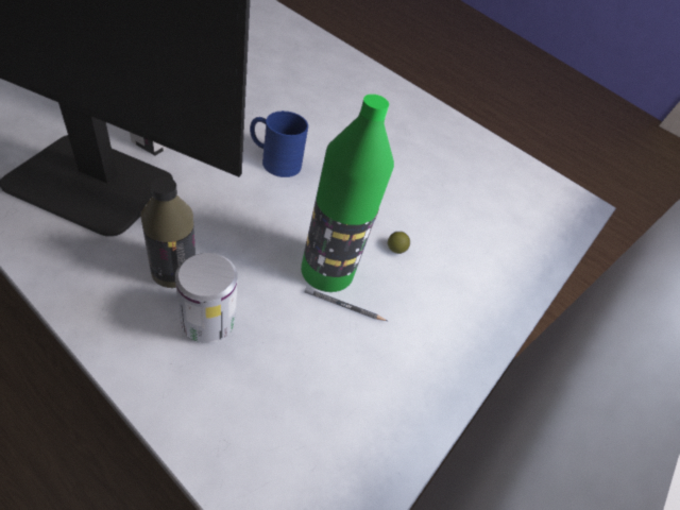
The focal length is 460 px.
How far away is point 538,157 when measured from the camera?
89.72 inches

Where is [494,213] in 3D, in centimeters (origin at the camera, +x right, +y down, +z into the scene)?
(31.3, -8.5, 92.9)

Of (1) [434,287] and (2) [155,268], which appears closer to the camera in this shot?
(2) [155,268]

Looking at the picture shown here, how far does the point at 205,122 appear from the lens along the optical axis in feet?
1.913

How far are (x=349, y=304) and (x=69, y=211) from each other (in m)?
0.454

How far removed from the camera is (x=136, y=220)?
2.406ft

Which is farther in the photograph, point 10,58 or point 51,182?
point 51,182

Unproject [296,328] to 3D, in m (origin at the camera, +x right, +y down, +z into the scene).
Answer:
(-0.063, 0.107, 0.667)

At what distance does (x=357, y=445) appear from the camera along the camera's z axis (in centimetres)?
57.7

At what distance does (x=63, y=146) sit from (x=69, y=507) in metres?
0.768

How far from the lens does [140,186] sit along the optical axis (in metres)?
0.772

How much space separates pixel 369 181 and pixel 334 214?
7.3cm

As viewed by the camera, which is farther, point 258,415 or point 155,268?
point 155,268

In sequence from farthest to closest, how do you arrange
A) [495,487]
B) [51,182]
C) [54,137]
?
[54,137] → [51,182] → [495,487]

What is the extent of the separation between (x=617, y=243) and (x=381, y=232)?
1.587m

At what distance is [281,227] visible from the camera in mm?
788

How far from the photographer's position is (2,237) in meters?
0.668

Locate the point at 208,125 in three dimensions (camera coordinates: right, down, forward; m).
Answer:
(-0.167, -0.164, 0.585)

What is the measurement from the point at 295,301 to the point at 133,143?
0.445 metres

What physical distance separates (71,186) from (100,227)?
0.105 m

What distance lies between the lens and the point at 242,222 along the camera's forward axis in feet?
2.554

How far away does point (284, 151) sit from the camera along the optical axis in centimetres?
82.5

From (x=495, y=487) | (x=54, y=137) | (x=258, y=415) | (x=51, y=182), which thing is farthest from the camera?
(x=54, y=137)
